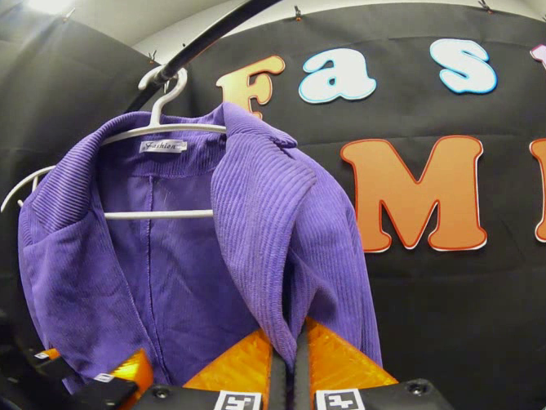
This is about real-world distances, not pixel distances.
A straight line from point (232,207) to point (272,323) would be 2.8 inches long.
Along the depth axis, point (113,110) lies beyond point (272,323) by 30.0 inches.
Measured in 3D, the distance from point (406,338) to point (446,325) is 4.5 inches.
From the lens, point (232,207) is about 5.5 inches away.
Point (406,338) has a depth from the camera of 21.4 inches.
Measured from the camera, point (446,325) is 19.5 inches away.
Point (399,332) sits 21.8 inches from the camera.
In this image, the depth of point (255,353) is roughly 3.9 inches.
